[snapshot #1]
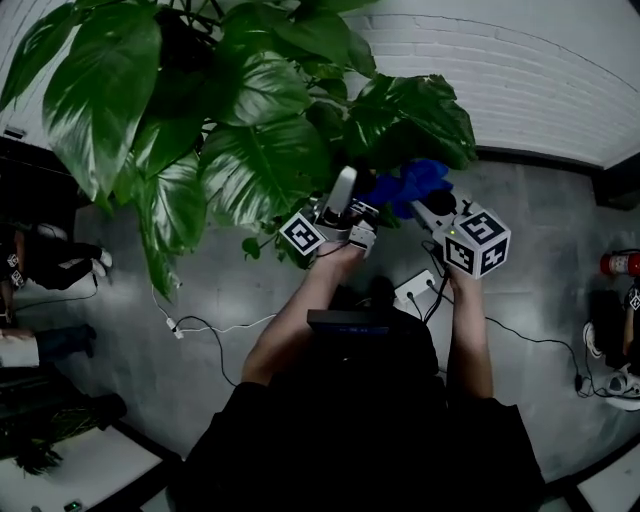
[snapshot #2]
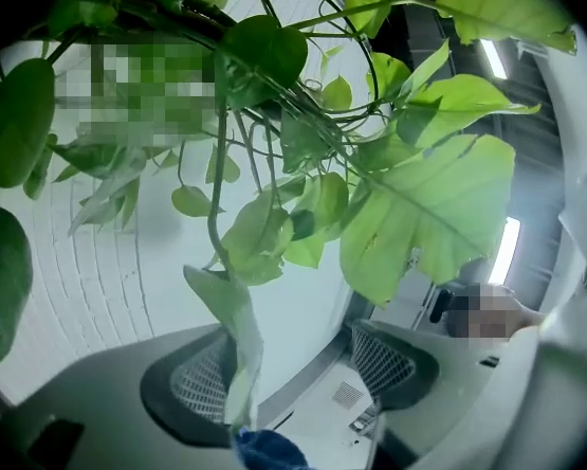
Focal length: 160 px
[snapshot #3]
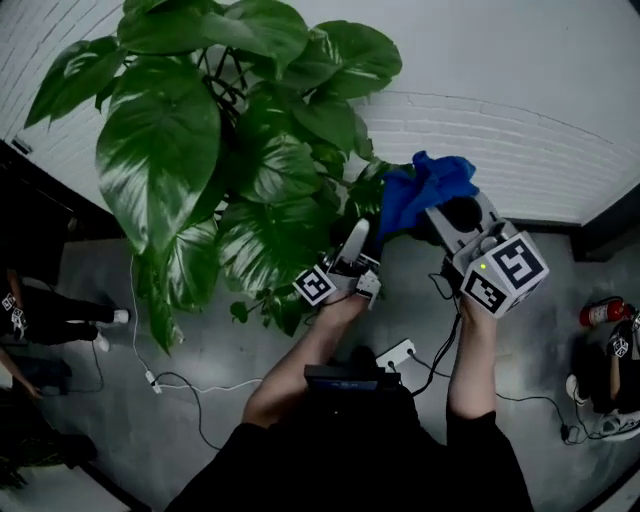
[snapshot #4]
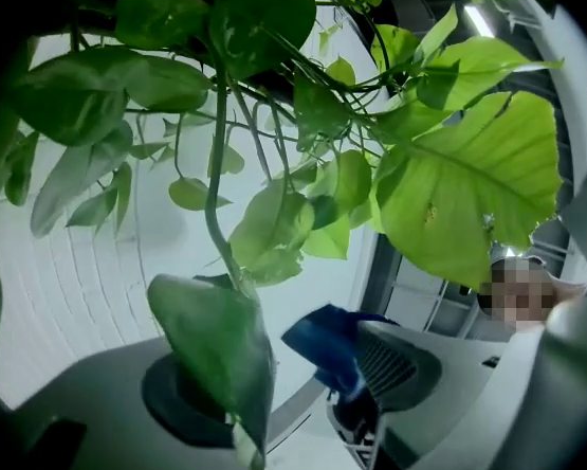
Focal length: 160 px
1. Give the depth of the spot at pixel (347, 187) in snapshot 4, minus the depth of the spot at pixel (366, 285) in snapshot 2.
13.7 centimeters
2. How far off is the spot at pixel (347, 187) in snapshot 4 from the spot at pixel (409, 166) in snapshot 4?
12.0 centimeters
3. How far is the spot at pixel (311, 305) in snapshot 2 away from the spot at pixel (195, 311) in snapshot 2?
96.8 centimeters
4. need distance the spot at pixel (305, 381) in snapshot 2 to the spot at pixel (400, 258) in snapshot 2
213.4 centimeters
